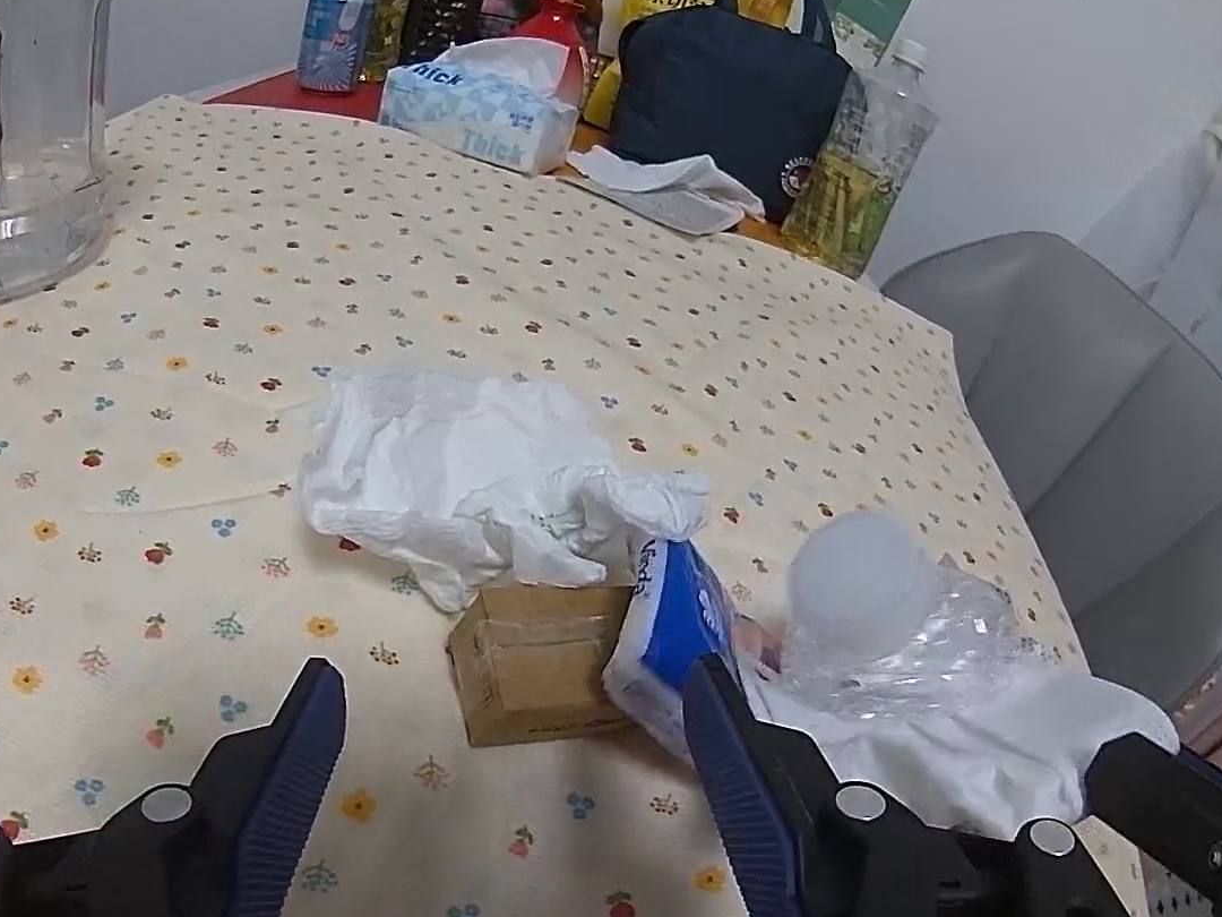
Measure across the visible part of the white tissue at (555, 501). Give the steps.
Physical size ~ 10.2 cm
Edge pixels: (299, 479), (702, 514)
Apparent size = sqrt((702 - 299)**2 + (514 - 479)**2) = 405 px
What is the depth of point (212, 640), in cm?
16.5
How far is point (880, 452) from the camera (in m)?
0.33
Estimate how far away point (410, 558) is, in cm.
17.7
